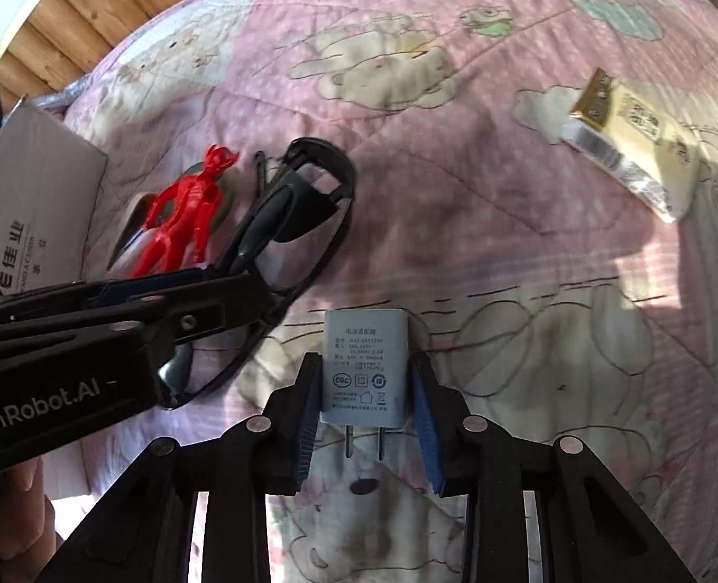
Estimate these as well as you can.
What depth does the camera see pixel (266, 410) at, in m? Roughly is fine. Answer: 0.09
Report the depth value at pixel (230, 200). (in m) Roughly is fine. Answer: 0.16
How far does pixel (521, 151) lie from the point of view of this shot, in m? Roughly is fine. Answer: 0.13
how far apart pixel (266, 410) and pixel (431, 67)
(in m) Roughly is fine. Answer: 0.19
